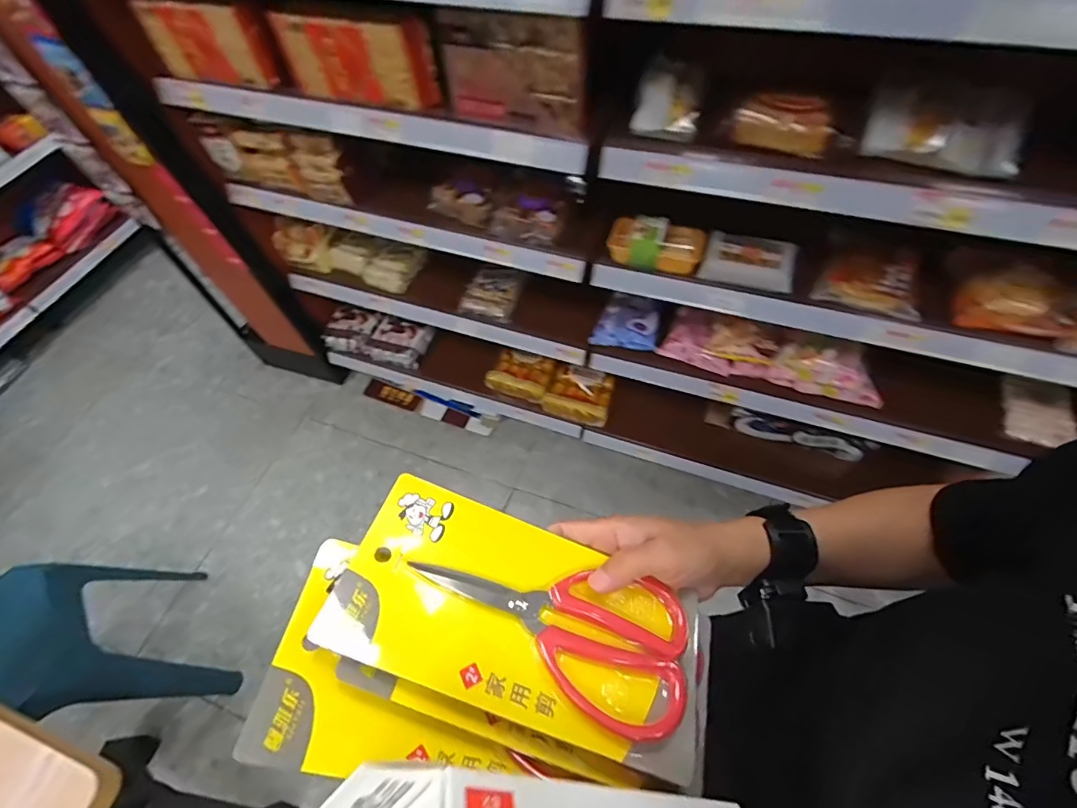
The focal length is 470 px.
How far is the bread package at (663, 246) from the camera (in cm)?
85.6
